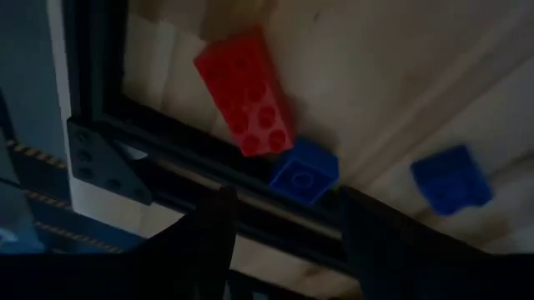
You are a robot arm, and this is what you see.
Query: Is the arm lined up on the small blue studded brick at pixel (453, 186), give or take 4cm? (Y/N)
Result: N.
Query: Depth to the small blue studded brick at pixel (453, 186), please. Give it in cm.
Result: 15.1
